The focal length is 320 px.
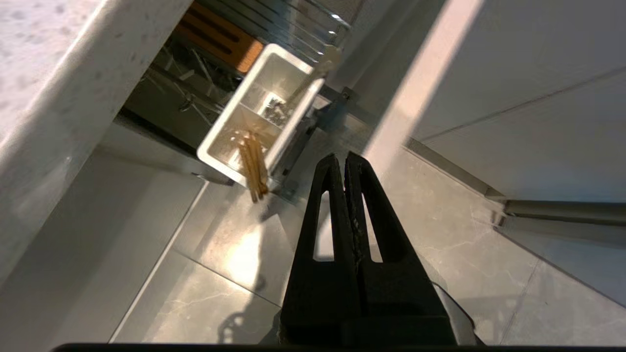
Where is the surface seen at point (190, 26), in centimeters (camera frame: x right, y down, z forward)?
(-15.5, -19.7, 39.7)

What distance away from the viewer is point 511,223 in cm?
97.1

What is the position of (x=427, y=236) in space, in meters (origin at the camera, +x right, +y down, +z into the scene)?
(0.370, 0.175, 1.020)

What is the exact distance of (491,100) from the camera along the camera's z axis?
0.589 m

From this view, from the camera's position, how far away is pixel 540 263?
100.3cm

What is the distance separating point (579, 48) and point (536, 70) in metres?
0.068

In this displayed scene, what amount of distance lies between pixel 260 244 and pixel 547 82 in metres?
0.785

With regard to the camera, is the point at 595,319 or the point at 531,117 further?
the point at 595,319

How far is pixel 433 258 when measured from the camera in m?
1.017

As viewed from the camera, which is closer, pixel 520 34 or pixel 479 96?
pixel 520 34

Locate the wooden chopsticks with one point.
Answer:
(254, 166)

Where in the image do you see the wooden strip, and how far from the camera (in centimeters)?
[220, 36], 40.3 centimeters

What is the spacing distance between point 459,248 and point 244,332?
72.3cm

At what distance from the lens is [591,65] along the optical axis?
41.9 cm

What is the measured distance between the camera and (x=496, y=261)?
1018 millimetres

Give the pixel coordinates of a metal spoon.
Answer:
[308, 83]

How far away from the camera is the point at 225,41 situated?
402 millimetres

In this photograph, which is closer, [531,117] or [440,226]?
[531,117]

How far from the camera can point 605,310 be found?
3.305 feet

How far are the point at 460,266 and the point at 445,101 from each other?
1.954 ft
